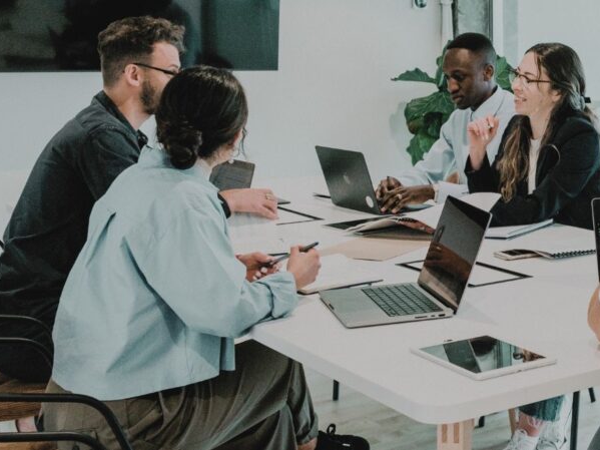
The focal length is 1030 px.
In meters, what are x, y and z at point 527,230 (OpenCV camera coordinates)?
(0.70, 0.02, 3.14)

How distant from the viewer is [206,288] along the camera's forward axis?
2.08 metres

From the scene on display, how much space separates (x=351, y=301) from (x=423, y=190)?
4.93 ft

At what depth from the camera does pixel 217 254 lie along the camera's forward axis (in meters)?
2.10

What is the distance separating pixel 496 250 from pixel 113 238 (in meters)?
1.18

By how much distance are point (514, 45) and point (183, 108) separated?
149 inches

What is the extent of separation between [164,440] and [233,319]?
1.05 feet

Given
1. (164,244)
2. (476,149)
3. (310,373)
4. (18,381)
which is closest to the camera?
(164,244)

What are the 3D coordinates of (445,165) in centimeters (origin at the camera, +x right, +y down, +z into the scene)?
(64, -26, 451)

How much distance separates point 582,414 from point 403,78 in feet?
7.93

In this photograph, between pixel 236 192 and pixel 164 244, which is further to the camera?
pixel 236 192

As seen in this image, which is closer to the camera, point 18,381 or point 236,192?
point 18,381

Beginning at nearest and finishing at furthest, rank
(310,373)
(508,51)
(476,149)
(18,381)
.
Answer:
(18,381) < (476,149) < (310,373) < (508,51)

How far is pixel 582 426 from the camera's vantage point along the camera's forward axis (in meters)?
3.49

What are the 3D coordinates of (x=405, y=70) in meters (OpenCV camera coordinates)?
(0.59, -0.87, 5.74)

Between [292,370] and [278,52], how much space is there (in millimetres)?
3167

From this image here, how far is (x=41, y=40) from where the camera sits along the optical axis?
463cm

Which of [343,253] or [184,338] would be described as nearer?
[184,338]

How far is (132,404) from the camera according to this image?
219cm

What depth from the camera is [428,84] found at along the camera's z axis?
18.9 ft

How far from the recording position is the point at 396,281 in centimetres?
255

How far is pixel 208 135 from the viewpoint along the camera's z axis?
88.6 inches

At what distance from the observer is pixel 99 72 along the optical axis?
485 cm
